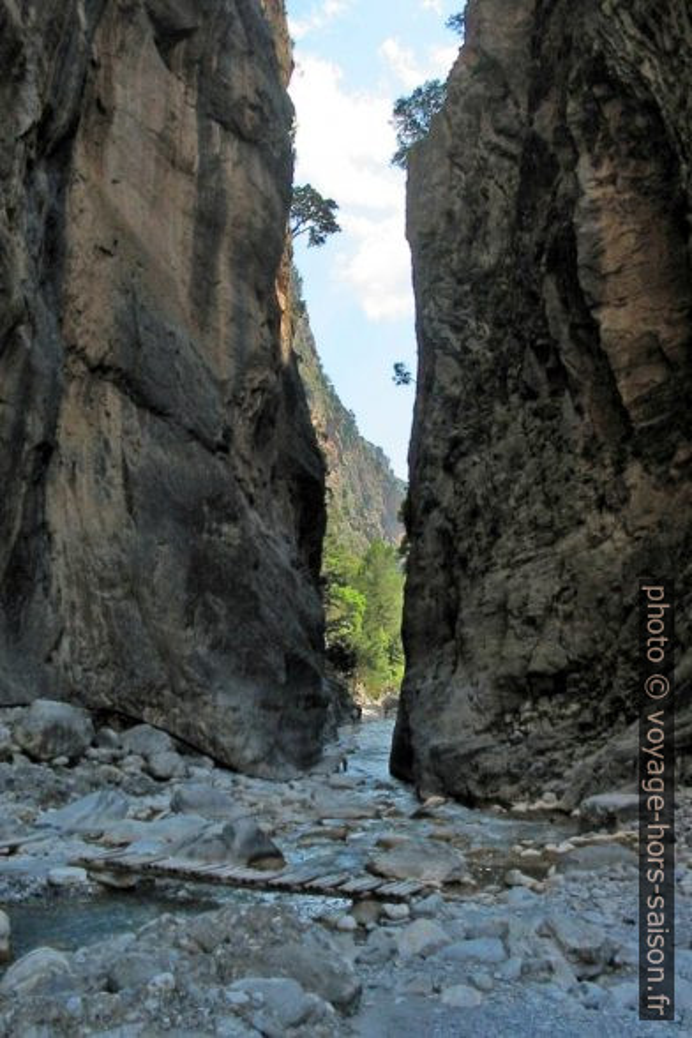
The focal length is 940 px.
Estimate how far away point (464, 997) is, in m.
4.312
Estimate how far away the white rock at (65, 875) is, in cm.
665.6
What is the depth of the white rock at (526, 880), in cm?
714.5
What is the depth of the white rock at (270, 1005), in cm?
410.2
